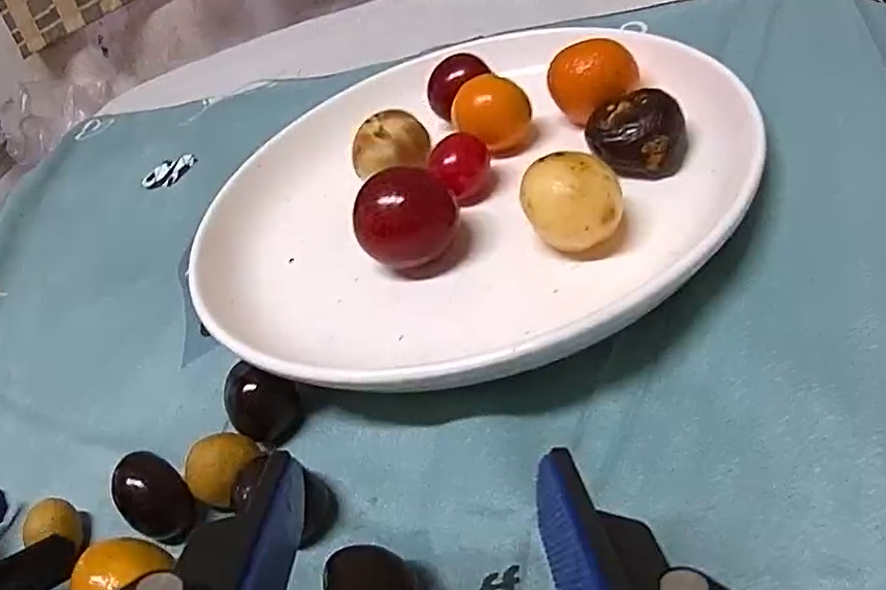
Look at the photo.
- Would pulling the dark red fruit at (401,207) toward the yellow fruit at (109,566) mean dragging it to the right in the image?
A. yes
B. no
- B
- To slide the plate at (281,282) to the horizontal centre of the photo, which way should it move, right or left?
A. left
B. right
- B
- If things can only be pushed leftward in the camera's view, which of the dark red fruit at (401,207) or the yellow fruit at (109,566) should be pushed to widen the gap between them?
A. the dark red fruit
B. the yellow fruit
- B
